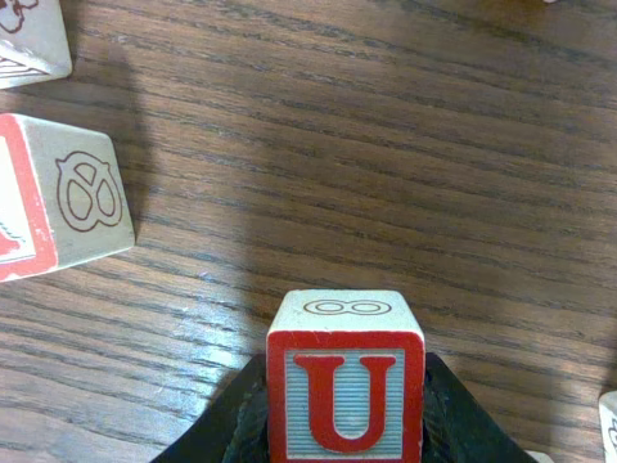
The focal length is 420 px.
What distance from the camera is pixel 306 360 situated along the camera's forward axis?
0.262 ft

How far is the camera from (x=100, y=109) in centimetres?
11.0

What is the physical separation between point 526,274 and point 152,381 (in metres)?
0.104

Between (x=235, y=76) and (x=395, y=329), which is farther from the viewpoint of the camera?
(x=235, y=76)

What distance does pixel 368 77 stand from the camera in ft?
0.340

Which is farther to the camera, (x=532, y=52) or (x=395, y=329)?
(x=532, y=52)

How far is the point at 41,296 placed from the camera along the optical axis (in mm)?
116

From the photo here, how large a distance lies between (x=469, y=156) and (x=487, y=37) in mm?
29

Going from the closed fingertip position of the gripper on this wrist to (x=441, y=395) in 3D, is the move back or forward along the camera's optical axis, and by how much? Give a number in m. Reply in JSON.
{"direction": "back", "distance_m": 0.022}

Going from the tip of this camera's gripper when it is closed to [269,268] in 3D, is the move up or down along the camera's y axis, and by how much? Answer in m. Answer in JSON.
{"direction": "up", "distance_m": 0.024}

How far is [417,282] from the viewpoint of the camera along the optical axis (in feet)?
0.353

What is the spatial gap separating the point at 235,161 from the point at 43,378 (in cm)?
8.0

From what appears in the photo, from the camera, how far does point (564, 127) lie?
0.330ft

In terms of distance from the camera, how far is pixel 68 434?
0.392 feet

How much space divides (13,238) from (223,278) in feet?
0.150

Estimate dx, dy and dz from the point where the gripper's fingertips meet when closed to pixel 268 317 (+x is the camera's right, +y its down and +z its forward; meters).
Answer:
(-0.016, -0.011, 0.017)

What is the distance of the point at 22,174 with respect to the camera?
0.081 meters

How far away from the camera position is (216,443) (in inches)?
2.55

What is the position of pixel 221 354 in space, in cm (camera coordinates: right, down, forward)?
(-2.3, 3.3, 11.4)

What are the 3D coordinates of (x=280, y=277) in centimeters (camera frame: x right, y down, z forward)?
(-0.7, 1.2, 11.0)

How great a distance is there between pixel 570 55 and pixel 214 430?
0.114 m

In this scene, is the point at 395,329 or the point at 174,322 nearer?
the point at 395,329

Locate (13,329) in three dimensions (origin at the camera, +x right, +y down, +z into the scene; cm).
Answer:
(-8.0, 2.7, 11.8)

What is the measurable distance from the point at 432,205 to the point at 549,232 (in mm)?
31

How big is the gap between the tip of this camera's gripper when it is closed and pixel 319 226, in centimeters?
3.8
